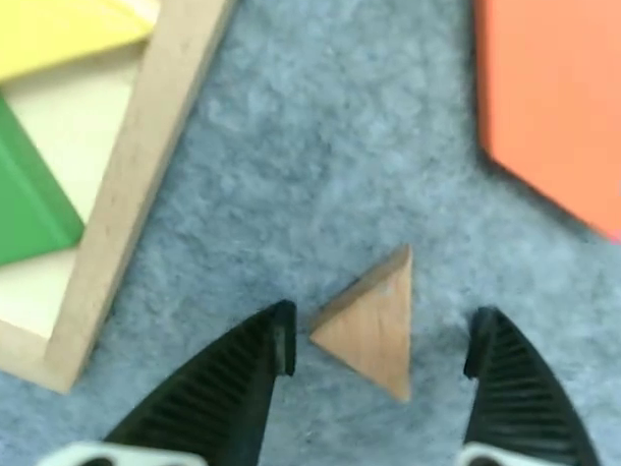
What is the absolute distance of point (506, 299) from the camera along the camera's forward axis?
0.362 feet

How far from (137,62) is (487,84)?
64 mm

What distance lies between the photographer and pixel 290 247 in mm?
109

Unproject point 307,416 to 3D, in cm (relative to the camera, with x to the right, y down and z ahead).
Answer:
(-0.1, 5.6, 14.0)

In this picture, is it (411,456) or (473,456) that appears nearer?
(473,456)

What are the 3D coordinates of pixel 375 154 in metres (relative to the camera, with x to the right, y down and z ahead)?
(0.013, -0.016, 0.095)

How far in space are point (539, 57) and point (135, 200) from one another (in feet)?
0.264

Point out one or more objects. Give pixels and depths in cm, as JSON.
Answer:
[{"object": "small wood-coloured triangle", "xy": [373, 329], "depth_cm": 10.6}]

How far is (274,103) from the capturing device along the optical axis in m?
0.092

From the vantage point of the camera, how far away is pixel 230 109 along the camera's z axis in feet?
0.307

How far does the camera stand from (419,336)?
119mm

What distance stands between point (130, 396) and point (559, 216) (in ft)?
0.426

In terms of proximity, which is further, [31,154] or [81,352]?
[81,352]

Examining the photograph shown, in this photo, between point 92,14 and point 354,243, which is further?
point 354,243

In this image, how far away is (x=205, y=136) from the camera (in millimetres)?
97

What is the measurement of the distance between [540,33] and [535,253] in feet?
0.164

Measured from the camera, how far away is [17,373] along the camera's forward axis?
0.423ft

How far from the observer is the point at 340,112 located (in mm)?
91
